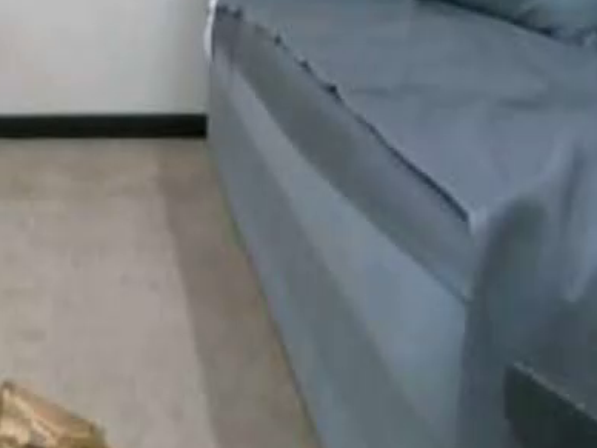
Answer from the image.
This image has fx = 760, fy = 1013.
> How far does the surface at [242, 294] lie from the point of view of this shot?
120.3 cm.
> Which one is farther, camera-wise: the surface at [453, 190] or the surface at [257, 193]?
It's the surface at [257, 193].
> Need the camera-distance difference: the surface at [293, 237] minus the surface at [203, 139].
Approximately -104.3 cm.
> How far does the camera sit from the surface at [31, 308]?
Close to 108.9 cm.
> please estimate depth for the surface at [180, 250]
The depth is 132.3 cm.
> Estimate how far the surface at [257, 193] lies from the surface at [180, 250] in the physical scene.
My estimate is 29.7 cm.
